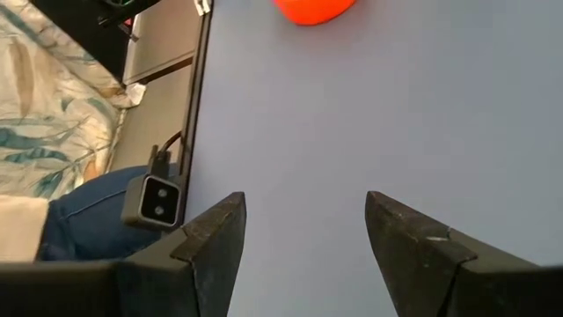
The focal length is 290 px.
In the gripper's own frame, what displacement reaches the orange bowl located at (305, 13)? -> right by 1.8 centimetres, up by 9.3 centimetres, forward by 24.6 centimetres
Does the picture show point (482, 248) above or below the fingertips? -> below
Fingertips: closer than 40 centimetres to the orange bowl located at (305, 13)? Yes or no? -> yes
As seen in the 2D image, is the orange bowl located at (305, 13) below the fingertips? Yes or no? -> no
